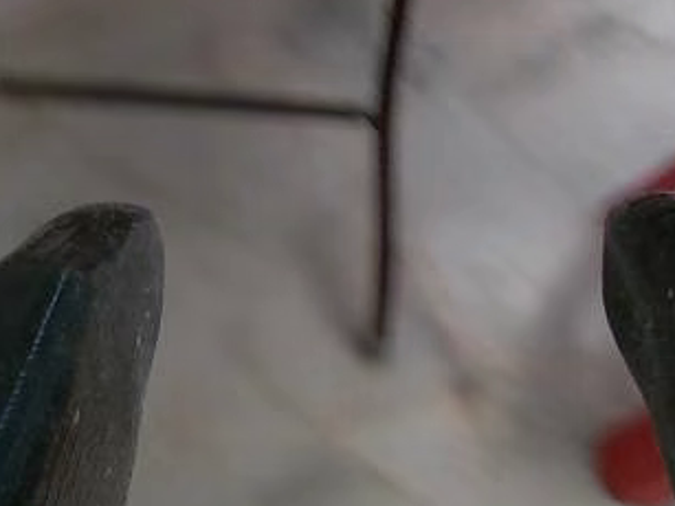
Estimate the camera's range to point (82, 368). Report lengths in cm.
Estimated at 7 centimetres.

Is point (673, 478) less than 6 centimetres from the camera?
no

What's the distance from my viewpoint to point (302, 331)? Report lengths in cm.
Point (302, 331) sits about 92 centimetres away.

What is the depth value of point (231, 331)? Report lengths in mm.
Point (231, 331) sits about 907 millimetres away.

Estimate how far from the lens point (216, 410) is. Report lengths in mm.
The depth is 879 millimetres.

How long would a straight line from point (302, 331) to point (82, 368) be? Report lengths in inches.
The distance is about 34 inches.

